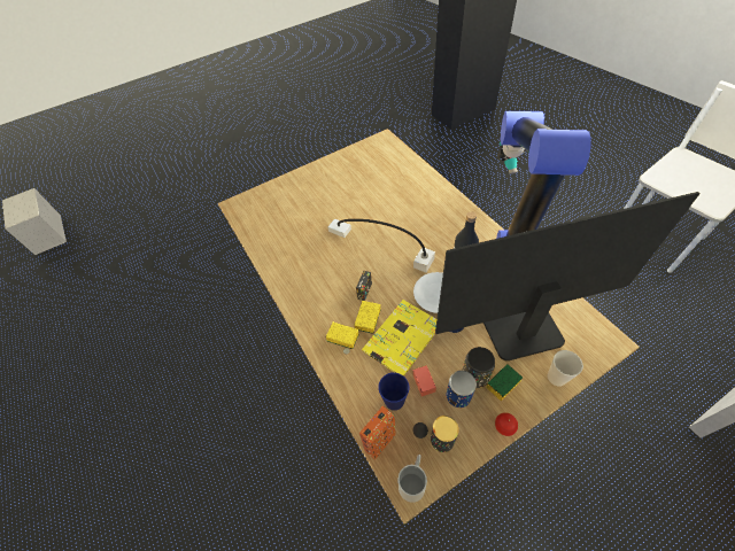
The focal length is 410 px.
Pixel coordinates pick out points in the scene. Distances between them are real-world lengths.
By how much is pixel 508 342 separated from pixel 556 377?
0.583 ft

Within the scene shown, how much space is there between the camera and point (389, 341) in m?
1.34

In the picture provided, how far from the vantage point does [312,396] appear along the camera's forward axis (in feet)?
7.01

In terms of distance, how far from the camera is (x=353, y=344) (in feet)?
4.40

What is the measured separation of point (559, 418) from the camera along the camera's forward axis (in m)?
1.99

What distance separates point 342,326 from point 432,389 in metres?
0.35

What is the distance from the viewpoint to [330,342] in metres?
1.37

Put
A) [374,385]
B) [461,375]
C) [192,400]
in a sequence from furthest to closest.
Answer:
[192,400] > [374,385] > [461,375]

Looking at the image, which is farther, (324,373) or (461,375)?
(324,373)

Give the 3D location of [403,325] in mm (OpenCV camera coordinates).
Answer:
(120, 166, 1376)

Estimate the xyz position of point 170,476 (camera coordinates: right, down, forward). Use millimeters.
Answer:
(-931, 953, 1953)

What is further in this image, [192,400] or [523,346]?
[192,400]

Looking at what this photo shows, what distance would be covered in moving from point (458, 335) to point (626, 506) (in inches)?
47.03

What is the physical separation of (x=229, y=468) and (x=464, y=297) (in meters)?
1.53

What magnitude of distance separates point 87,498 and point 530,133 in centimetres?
238.9

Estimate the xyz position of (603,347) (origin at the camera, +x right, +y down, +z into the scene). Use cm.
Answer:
(74.1, 22.5, 129.6)

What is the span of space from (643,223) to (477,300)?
0.43 m

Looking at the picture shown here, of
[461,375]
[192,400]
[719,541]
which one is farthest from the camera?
[192,400]

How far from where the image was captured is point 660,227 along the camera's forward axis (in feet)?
3.38

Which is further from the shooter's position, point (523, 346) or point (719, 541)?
point (719, 541)

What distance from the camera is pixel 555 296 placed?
1.14 metres

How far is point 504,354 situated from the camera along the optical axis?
4.248 ft

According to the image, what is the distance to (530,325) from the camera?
124.8 centimetres
